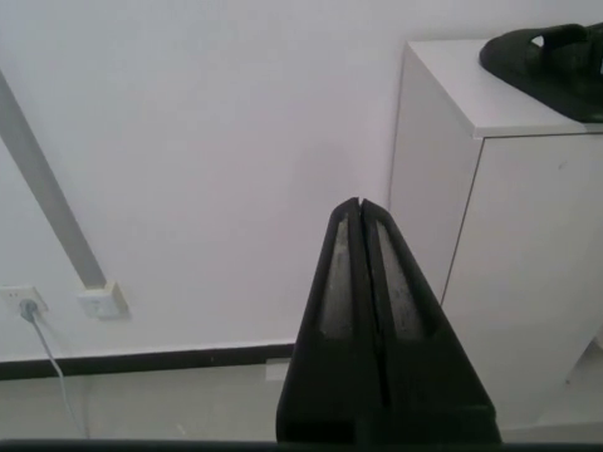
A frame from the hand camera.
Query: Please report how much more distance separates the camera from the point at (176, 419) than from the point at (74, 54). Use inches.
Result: 14.6 inches
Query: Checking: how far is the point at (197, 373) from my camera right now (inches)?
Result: 38.9 inches
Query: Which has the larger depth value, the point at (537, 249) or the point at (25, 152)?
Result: The point at (25, 152)
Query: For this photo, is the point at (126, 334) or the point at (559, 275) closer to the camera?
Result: The point at (559, 275)
